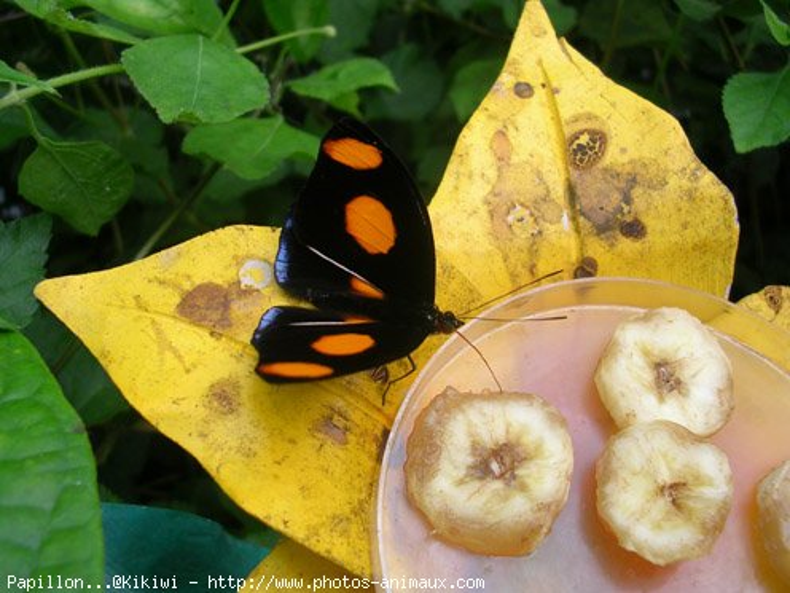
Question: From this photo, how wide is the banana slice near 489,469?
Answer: 1.2 inches

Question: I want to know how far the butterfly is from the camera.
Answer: 10.9 inches

